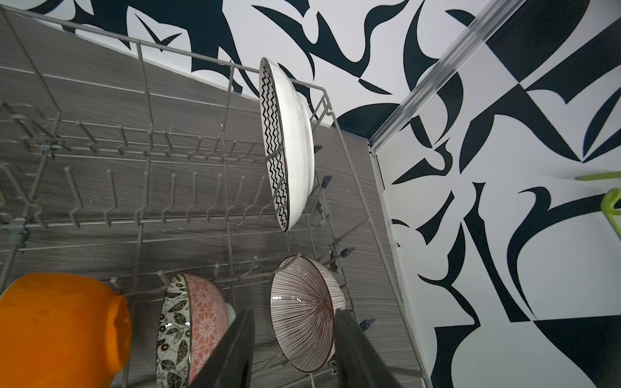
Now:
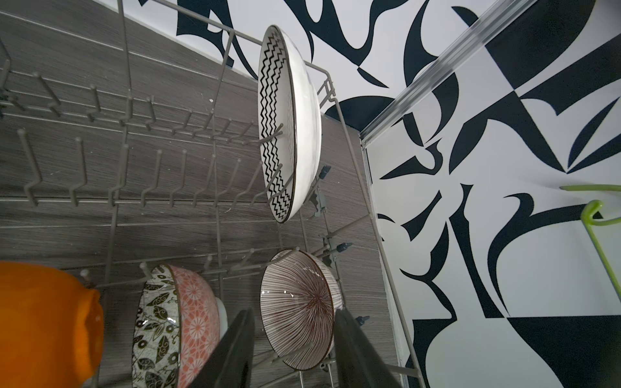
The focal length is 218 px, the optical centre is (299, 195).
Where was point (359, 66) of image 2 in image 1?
[360, 77]
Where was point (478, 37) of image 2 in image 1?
[477, 34]
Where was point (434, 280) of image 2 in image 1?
[453, 285]
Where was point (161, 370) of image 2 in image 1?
[181, 371]
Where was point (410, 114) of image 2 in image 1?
[417, 118]
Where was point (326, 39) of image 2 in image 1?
[325, 58]
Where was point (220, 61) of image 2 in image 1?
[228, 90]
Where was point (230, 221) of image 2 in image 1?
[242, 234]
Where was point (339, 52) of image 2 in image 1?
[339, 67]
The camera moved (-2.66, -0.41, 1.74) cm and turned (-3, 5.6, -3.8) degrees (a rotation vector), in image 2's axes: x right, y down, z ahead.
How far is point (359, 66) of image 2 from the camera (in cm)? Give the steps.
Match in image 1: (360, 77)
Lens distortion: small, but non-square pixels can throw off triangulation
Estimated depth: about 51.2 cm
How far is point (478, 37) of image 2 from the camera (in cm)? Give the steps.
Match in image 1: (477, 34)
Lens distortion: small, but non-square pixels can throw off triangulation
Estimated depth: about 44.2 cm
